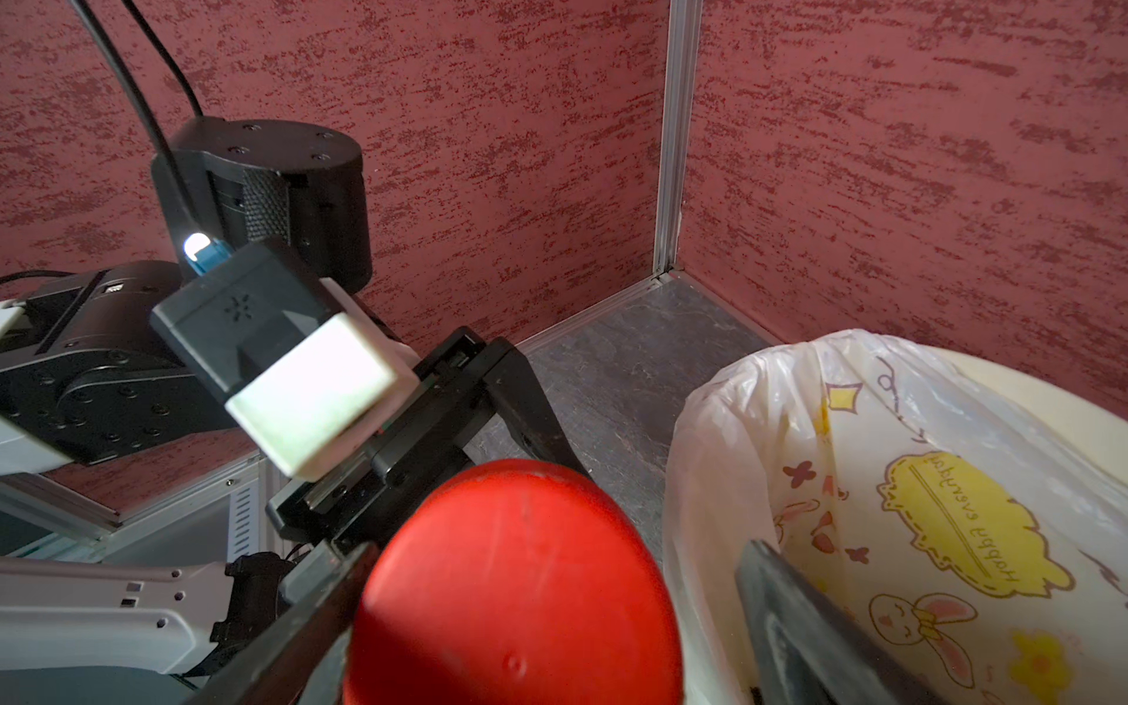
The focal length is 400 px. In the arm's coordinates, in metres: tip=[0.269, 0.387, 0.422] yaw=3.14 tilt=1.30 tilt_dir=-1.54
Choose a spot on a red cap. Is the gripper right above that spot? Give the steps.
Red cap: pixel (514, 603)
Spot straight below the gripper: (559, 571)
Offset right in the picture ≈ -0.007 m
Offset up in the picture ≈ -0.011 m
Picture right, in the arm's axes = (cos(yaw), sin(yaw)) = (cos(3.14), sin(3.14)) = (-1.000, 0.002)
Picture up, in the arm's axes = (-sin(yaw), cos(yaw)) = (-0.002, -1.000)
Move = offset right · picture right + offset up · picture up = -0.007 · (-1.000, 0.002) + (-0.011) · (-0.002, -1.000) = (0.007, 0.011) m
Target = tip + move = (0.269, 0.387) + (0.007, 0.011) = (0.276, 0.398) m
Length of the move = √(0.007² + 0.011²) = 0.013 m
Lined up (within 0.02 m)? 0.013 < 0.02, so yes
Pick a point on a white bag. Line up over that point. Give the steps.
White bag: pixel (843, 451)
Spot straight below the gripper: (559, 571)
Offset right in the picture ≈ 0.176 m
Offset up in the picture ≈ 0.118 m
Picture right, in the arm's axes = (cos(yaw), sin(yaw)) = (cos(3.14), sin(3.14)) = (-1.000, 0.002)
Picture up, in the arm's axes = (-sin(yaw), cos(yaw)) = (-0.002, -1.000)
Move = offset right · picture right + offset up · picture up = 0.176 · (-1.000, 0.002) + 0.118 · (-0.002, -1.000) = (-0.176, -0.118) m
Target = tip + move = (0.269, 0.387) + (-0.176, -0.118) = (0.093, 0.269) m
Length of the move = √((-0.176)² + (-0.118)²) = 0.212 m
Lined up before the move (within 0.02 m)? 0.212 ≥ 0.02, so no
